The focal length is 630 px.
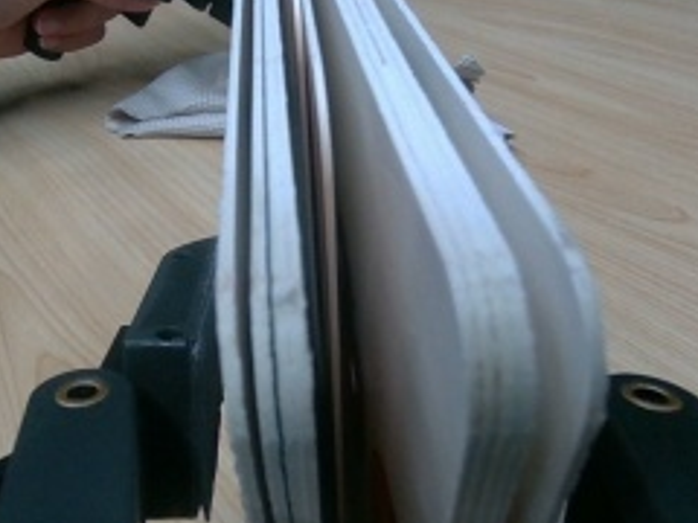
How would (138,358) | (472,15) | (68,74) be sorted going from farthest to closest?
(472,15) > (68,74) > (138,358)

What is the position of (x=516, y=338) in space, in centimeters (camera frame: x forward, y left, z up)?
(4.6, -1.1, -0.5)

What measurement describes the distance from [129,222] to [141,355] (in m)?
0.208

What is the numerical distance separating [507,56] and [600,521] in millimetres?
344

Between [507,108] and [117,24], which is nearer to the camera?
[507,108]

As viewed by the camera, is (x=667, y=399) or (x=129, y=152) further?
(x=129, y=152)

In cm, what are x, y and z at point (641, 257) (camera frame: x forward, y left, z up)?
(23.9, -10.2, 0.2)

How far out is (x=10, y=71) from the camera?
0.406 m

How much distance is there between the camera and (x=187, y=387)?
7.3 cm

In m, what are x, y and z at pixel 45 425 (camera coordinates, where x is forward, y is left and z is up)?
(0.062, 0.031, -0.017)

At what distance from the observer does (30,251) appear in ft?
0.827

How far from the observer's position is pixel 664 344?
0.208m

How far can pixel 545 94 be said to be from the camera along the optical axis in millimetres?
337

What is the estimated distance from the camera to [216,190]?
28.3cm

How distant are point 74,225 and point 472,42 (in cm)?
26.0

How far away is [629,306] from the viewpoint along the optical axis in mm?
221

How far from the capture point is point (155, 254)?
0.816ft

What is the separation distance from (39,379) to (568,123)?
0.257m

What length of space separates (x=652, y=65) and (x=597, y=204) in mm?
139

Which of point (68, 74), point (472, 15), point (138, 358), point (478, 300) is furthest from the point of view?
point (472, 15)

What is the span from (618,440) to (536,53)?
1.135 ft

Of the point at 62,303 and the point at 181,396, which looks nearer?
the point at 181,396

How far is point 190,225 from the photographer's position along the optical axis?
26.3 centimetres
